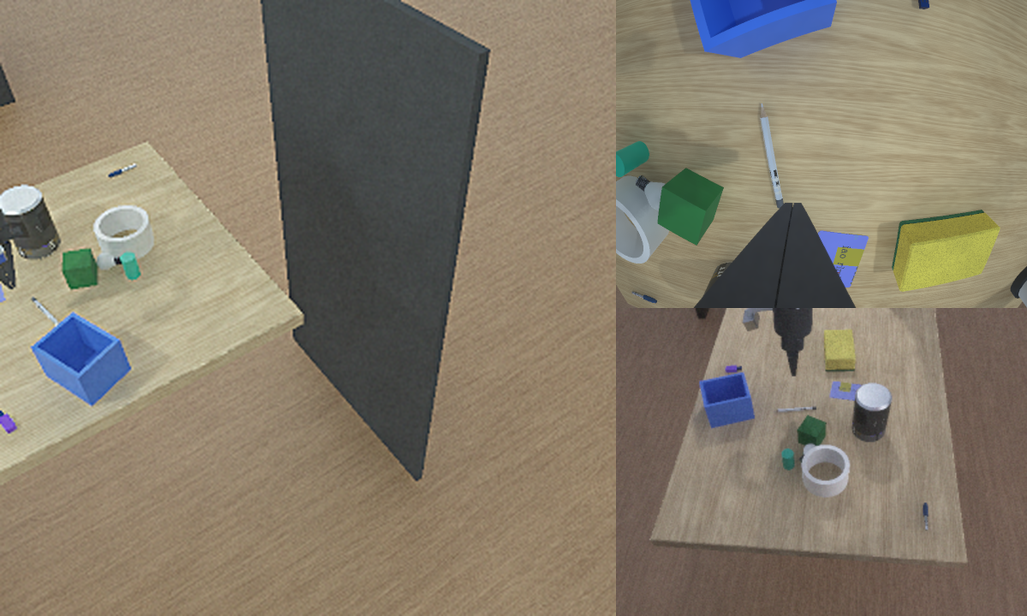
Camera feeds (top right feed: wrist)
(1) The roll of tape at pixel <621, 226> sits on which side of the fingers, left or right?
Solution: left
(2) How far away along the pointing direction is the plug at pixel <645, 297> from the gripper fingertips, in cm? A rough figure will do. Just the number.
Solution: 7
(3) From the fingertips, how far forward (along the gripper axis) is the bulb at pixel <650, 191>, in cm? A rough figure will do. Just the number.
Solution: 6
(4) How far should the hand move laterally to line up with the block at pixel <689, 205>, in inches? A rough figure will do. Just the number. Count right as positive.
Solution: -4
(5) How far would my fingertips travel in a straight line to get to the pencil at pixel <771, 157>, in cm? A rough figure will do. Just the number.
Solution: 8
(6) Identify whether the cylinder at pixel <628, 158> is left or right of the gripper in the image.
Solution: left
